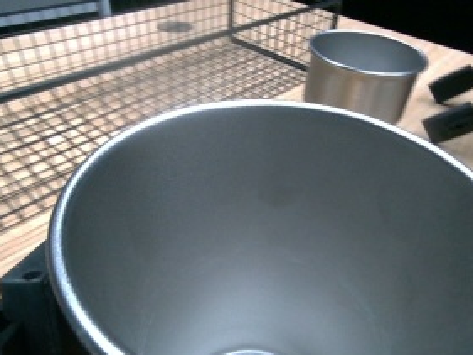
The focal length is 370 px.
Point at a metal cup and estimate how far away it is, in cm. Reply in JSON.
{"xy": [340, 79], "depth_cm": 22.4}
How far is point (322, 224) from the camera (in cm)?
10.8
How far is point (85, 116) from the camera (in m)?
0.31
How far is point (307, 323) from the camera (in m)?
0.13
